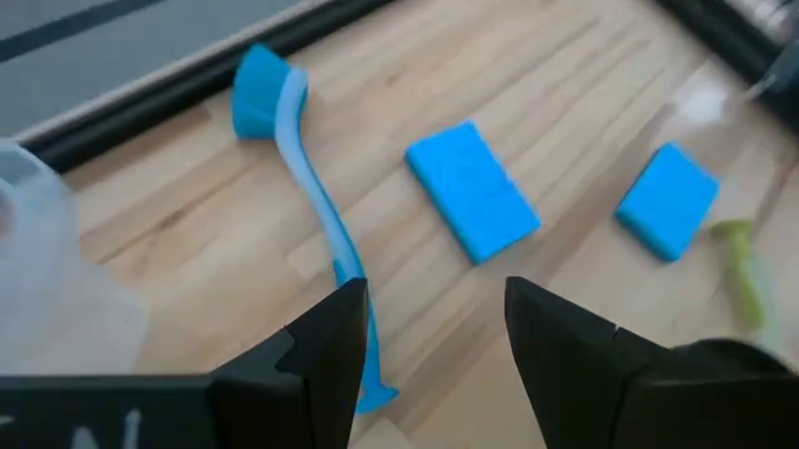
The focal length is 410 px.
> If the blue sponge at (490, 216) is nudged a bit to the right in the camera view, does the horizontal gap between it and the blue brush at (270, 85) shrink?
No.
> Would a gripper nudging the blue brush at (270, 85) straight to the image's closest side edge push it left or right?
Left.
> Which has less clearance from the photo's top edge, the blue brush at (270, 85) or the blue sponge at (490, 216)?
The blue brush.
